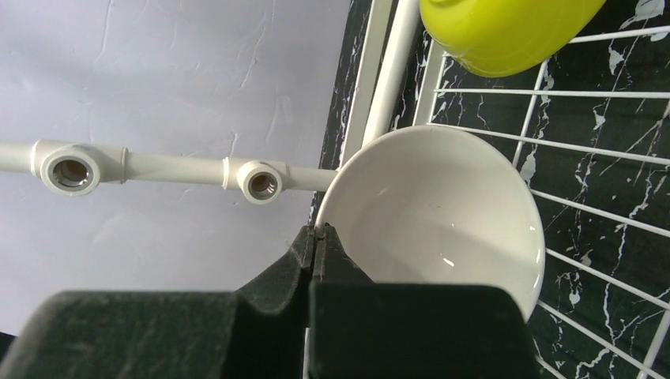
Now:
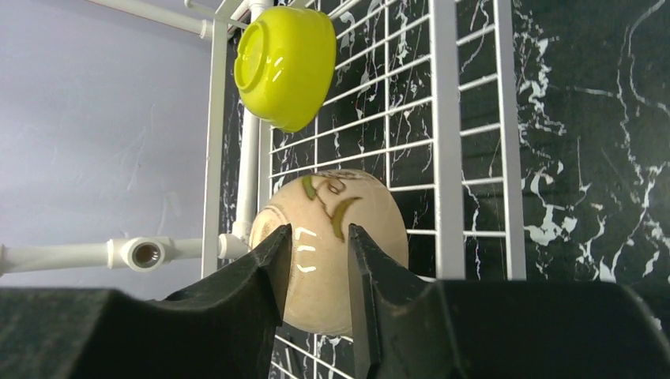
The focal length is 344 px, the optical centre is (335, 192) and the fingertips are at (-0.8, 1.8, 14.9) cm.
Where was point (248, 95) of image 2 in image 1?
[439, 11]
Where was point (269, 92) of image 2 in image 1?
[477, 14]
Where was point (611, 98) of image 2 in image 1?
out of view
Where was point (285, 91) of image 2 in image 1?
[510, 19]
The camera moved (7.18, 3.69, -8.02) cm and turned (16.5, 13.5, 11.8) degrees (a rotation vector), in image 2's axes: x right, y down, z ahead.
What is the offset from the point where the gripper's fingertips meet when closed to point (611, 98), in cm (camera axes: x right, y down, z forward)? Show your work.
Same point in image 1: out of view, so can't triangulate
Depth by eye ≈ 16.7 cm
Right of the camera ≈ 13.6 cm
Down from the camera ≈ -4.7 cm
From the fingertips = (right, down, depth) − fingertips = (13.6, -4.7, 16.7) − (-0.8, 1.8, 14.9) = (14.4, -6.5, 1.8) cm
Would closing now pinch that exact spot? no
